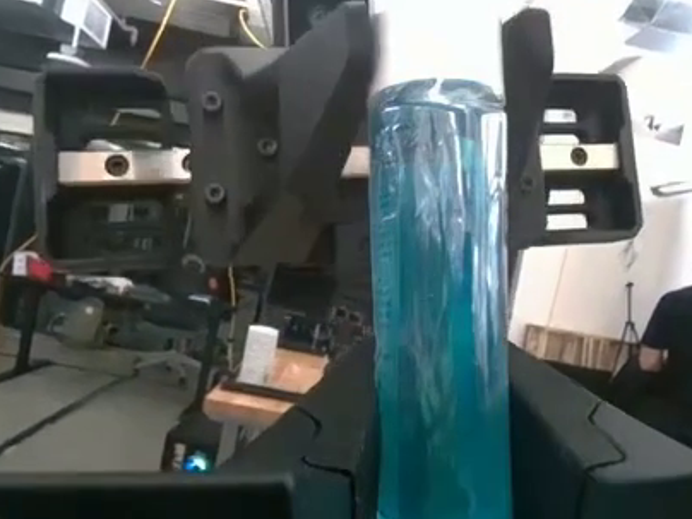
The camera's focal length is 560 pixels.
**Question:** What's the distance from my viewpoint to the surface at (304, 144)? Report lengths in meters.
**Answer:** Around 0.116 meters.

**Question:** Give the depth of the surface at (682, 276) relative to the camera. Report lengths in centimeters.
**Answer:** Around 431.4 centimeters.

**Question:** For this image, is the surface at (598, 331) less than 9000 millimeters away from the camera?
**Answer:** Yes.

